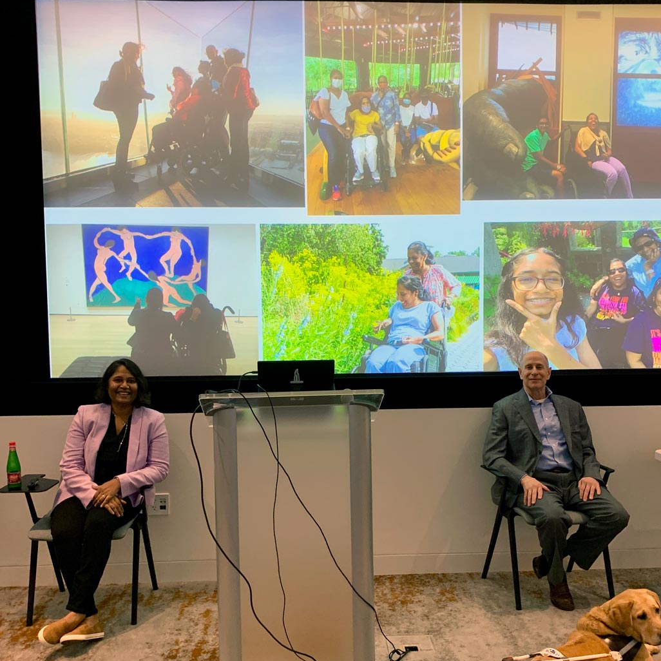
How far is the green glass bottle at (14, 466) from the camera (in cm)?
353.7
